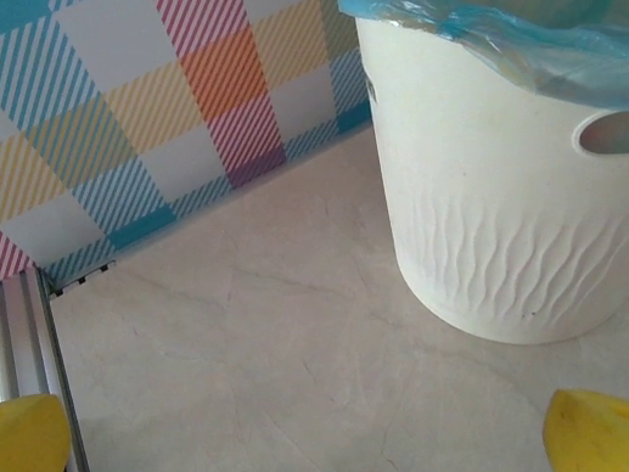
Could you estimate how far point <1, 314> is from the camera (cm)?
Approximately 53.5 centimeters.
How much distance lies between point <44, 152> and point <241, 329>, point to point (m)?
Approximately 0.278 meters.
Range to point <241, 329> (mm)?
Approximately 476 millimeters.
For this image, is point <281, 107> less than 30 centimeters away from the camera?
No.
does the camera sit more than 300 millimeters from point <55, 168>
Yes.
